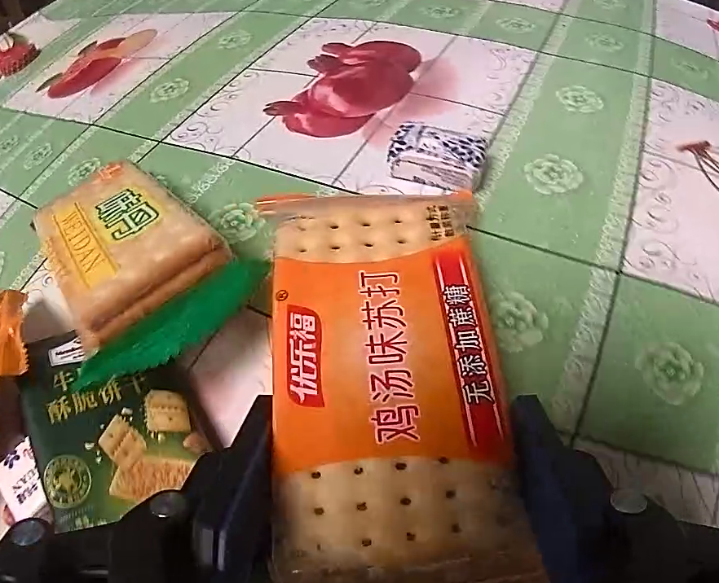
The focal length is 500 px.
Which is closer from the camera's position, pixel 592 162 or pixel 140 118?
pixel 592 162

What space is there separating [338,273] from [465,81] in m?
0.134

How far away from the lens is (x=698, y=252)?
0.478 ft

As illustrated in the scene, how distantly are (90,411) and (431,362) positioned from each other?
89 mm

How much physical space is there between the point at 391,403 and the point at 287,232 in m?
0.062

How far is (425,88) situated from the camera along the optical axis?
21.6 centimetres

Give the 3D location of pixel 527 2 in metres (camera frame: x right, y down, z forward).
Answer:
(0.105, -0.185, 0.268)

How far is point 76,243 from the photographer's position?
140 mm

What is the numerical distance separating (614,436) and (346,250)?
0.090m

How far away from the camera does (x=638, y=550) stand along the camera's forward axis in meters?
0.061

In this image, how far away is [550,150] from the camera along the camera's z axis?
7.21 inches

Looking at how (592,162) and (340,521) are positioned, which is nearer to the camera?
(340,521)

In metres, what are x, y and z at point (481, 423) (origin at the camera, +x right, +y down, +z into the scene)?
(0.027, 0.030, 0.108)

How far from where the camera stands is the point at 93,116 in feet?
0.796

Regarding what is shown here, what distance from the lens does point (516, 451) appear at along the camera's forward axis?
0.103 metres

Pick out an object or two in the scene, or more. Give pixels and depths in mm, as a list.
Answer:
- orange pack (390, 393): 113 mm

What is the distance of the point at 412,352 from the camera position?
0.120 metres

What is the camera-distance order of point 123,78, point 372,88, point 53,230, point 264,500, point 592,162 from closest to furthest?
point 264,500 → point 53,230 → point 592,162 → point 372,88 → point 123,78
